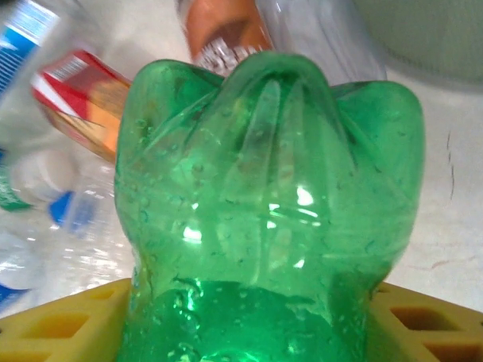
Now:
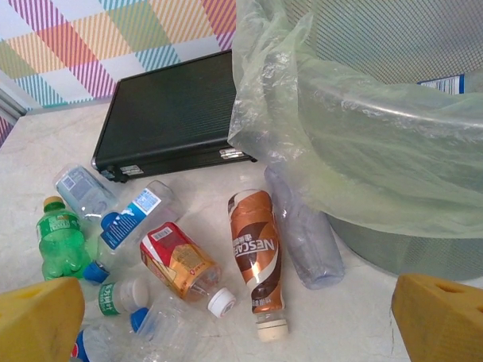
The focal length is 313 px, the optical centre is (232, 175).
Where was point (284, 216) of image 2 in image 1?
[278, 9]
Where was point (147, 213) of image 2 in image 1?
[37, 42]
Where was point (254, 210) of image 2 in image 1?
[226, 1]
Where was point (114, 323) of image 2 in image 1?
[25, 220]
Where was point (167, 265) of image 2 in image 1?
[86, 118]
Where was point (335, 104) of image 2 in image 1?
out of view
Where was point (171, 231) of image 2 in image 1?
[84, 64]
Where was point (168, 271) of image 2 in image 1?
[91, 129]
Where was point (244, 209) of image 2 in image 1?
[207, 3]
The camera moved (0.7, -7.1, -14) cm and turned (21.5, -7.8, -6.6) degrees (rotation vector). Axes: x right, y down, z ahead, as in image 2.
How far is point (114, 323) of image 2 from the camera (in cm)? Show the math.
Match in image 1: (25, 220)
Lens distortion: small
With the camera's turn undone = (25, 220) rotated by (-21.5, 7.8, 6.6) degrees = (52, 319)
Parallax in x = 52 - 114 = -62 px
Pixels from centre = 52 - 232 = -180 px
Depth = (focal length · move right - pixels from centre · move ahead) / parallax = (313 · 0.7 - (-180) · (-14)) / (-62) = (219.1 - 2520) / (-62) = -2300.9 / (-62) = 37.1 cm
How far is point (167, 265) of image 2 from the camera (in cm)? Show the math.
Match in image 1: (86, 118)
Lens distortion: small
With the camera's turn undone = (86, 118) rotated by (-21.5, 7.8, 6.6) degrees = (136, 223)
Parallax in y = 223 - 265 = -42 px
Pixels from centre = 223 - 175 = 48 px
Depth = (focal length · move down - pixels from centre · move ahead) / parallax = (313 · (-7.1) - 48 · (-14)) / (-42) = (-2222.3 - (-672)) / (-42) = -1550.3 / (-42) = 36.9 cm
